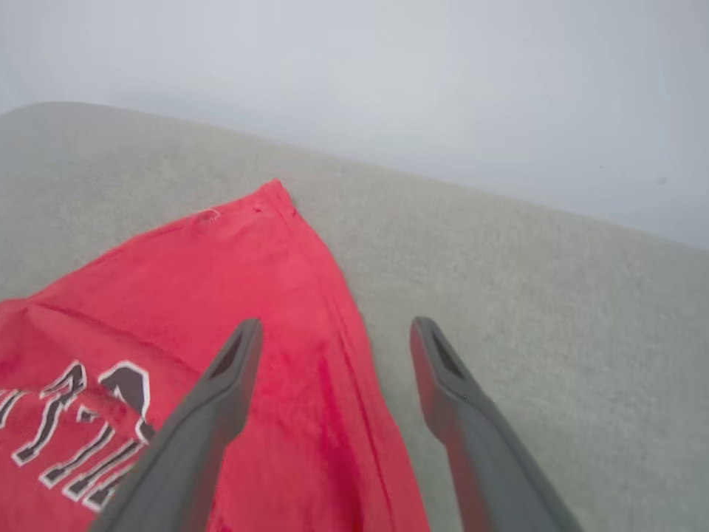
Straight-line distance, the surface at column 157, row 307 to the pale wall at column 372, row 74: 14 inches.
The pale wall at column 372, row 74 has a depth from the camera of 17 inches.
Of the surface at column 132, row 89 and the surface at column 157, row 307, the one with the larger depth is the surface at column 132, row 89.
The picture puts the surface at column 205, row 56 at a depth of 20 inches.
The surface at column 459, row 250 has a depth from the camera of 12 inches.
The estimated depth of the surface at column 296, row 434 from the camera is 8 inches.
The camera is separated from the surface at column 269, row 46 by 18 inches.
